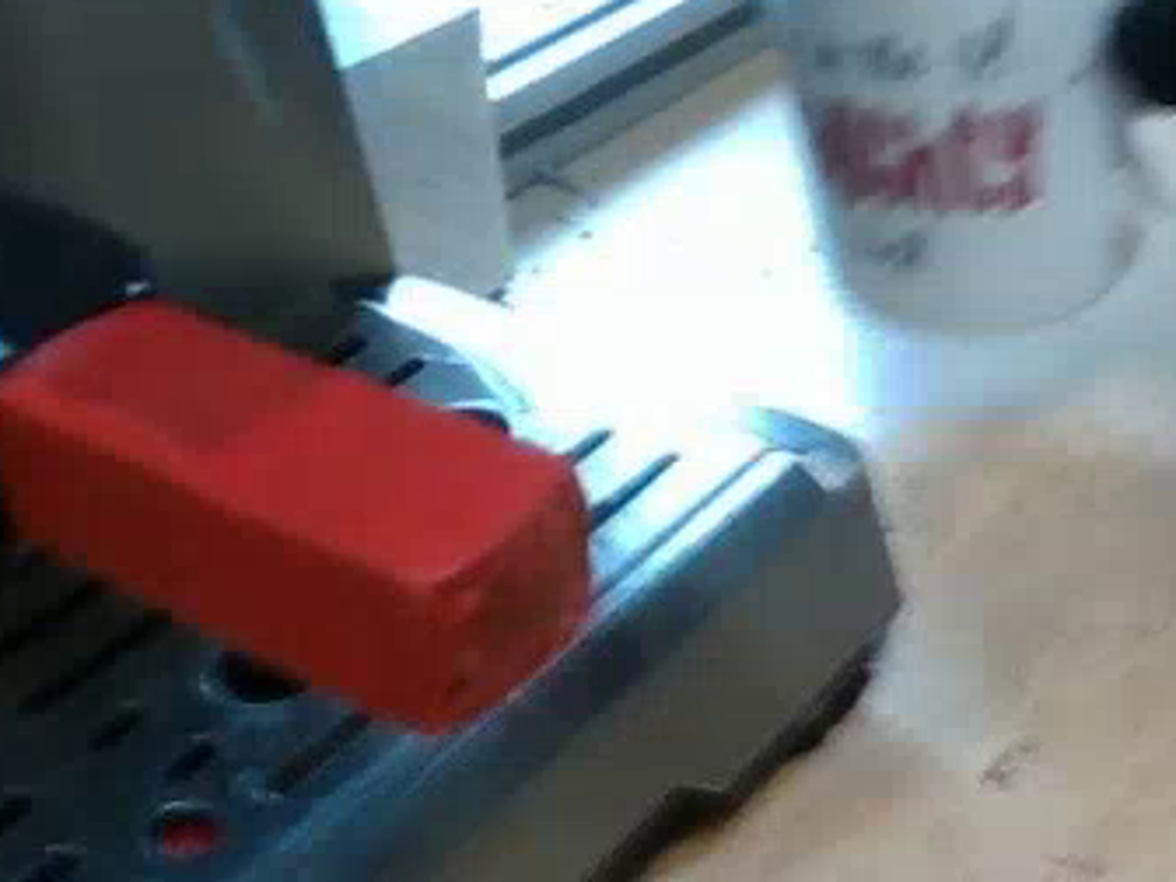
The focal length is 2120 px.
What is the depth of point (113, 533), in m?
0.169
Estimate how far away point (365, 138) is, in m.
0.506
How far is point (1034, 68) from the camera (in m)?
0.455
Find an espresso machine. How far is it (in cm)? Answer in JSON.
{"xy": [103, 106], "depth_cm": 39.2}
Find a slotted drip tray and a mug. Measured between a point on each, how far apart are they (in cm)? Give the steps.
Slotted drip tray: at (453, 775), depth ~ 34.0 cm
Mug: at (960, 89), depth ~ 45.6 cm
Offset in the image plane ~ 16.5 cm
Depth offset = 45.6 - 34.0 = 11.6 cm
Total distance = sqrt(offset in the image plane**2 + depth offset**2) = sqrt(16.5**2 + 11.6**2) = 20.2 cm
